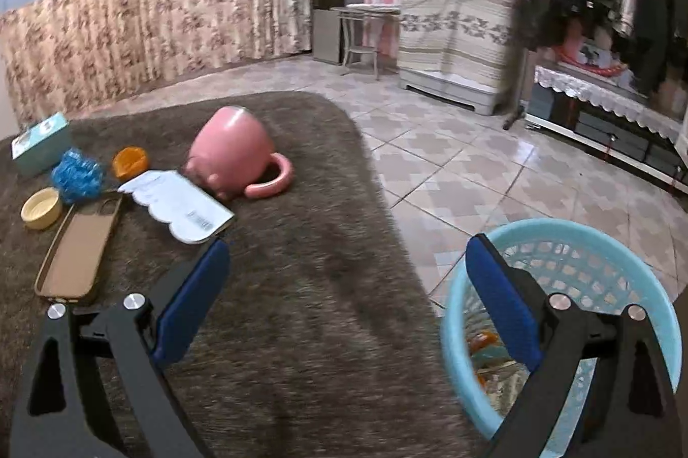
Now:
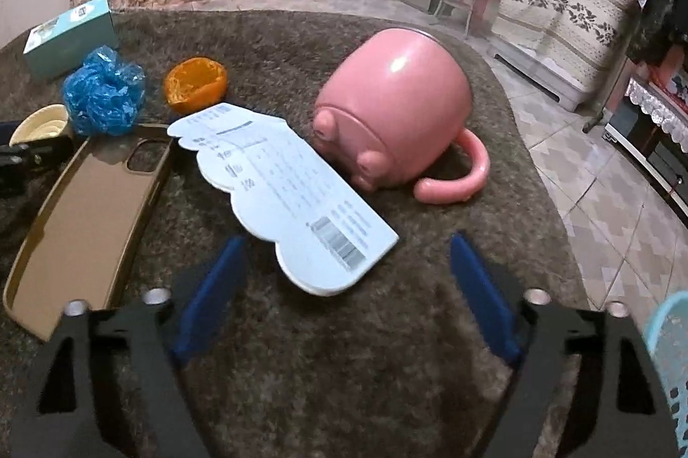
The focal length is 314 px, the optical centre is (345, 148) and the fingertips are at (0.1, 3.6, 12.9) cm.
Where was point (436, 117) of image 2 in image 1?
[247, 149]
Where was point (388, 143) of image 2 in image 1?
[221, 168]
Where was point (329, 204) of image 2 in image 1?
[196, 204]
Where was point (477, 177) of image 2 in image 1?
[280, 178]
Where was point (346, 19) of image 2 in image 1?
[224, 101]
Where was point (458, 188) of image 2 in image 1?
[268, 186]
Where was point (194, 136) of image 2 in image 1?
[131, 187]
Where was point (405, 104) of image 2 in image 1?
[228, 147]
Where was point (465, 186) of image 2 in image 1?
[273, 185]
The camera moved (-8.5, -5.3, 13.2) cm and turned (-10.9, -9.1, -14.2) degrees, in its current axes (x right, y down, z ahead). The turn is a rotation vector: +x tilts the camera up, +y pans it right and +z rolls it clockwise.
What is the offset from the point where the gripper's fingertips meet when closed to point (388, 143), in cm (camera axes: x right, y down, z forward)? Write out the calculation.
In image 1: (221, 168)
Lens distortion: too large to triangulate
Depth by eye ≈ 14.5 cm
Right of the camera = (x − centre x) × depth / focal length = (388 − 345) × 14.5 / 314 = 2.0 cm
Down from the camera = (y − centre y) × depth / focal length = (143 − 148) × 14.5 / 314 = -0.2 cm
Offset = (right, down, depth) − fingertips = (2.0, -0.2, 14.5) − (0.1, 3.6, 12.9) = (1.9, -3.8, 1.6) cm
Between the fingers? no
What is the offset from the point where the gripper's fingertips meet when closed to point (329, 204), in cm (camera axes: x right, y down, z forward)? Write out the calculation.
In image 1: (196, 204)
Lens distortion: noticeable, but triangulation still works here
Without the rotation = (196, 204) rotated by (10.9, 9.1, 14.2) degrees = (252, 113)
Parallax in y = 113 − 204 = -91 px
Pixels from centre = 113 − 148 = -35 px
Depth = (focal length × move down − pixels from centre × move ahead) / parallax = (314 × (-5.3) − (-35) × 13.2) / (-91) = (-1664.2 − (-462)) / (-91) = -1202.2 / (-91) = 13.2 cm
Right of the camera = (x − centre x) × depth / focal length = (329 − 345) × 13.2 / 314 = -0.7 cm
Down from the camera = (y − centre y) × depth / focal length = (204 − 148) × 13.2 / 314 = 2.4 cm
Offset = (right, down, depth) − fingertips = (-0.7, 2.4, 13.2) − (0.1, 3.6, 12.9) = (-0.8, -1.2, 0.3) cm
Between the fingers? maybe
